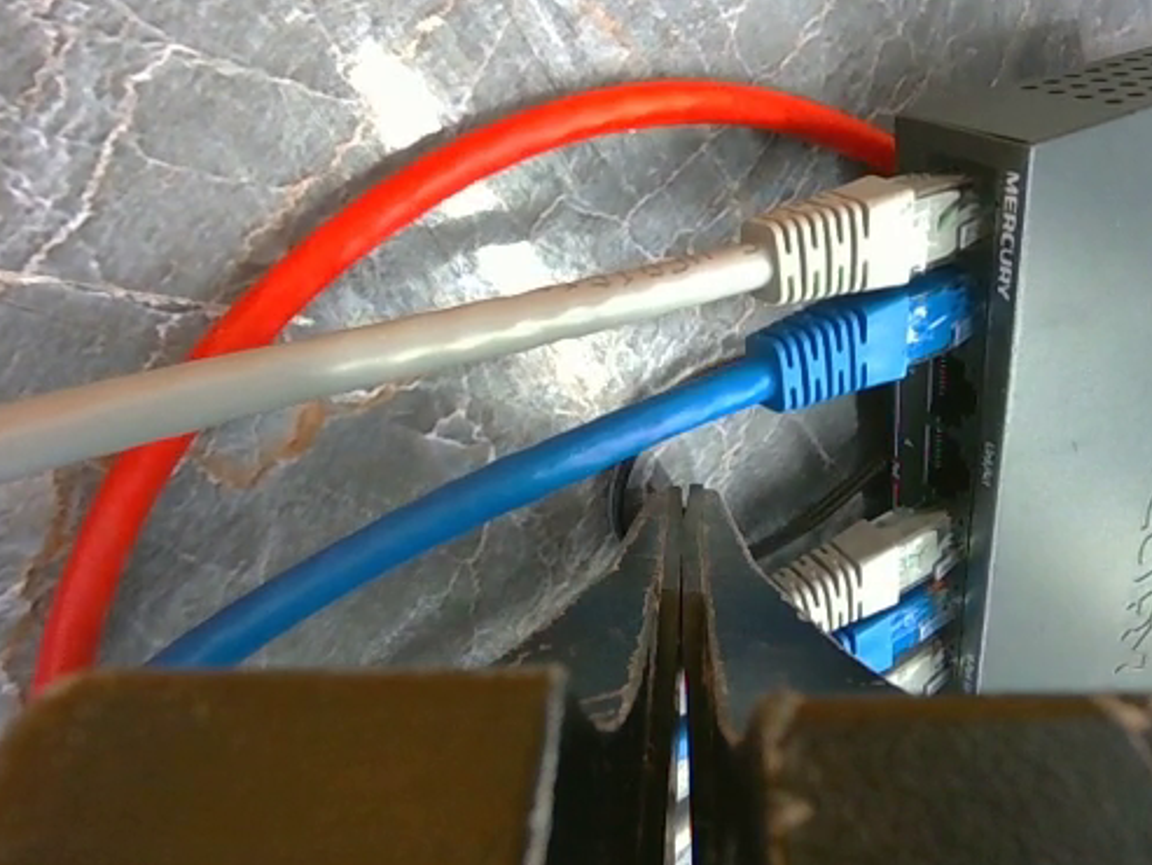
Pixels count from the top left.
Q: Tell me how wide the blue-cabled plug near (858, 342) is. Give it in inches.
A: I'd put it at 0.5 inches.
